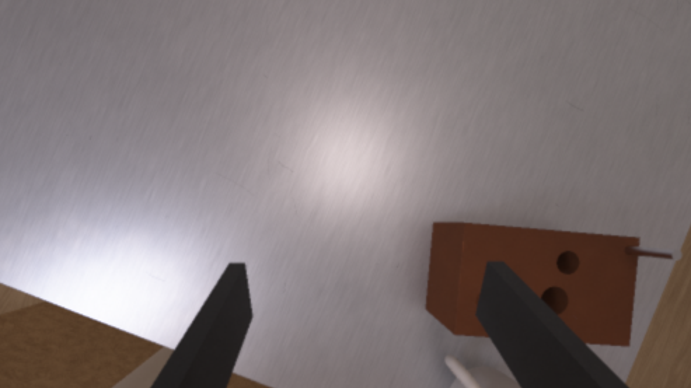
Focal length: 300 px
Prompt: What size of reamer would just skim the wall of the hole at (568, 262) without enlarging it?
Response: 2 cm.

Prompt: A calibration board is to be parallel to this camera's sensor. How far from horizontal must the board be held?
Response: 6°.

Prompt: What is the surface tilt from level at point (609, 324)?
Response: 0°.

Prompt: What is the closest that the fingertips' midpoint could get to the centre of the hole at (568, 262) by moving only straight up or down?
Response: 17 cm.

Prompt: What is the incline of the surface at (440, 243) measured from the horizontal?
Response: 90°.

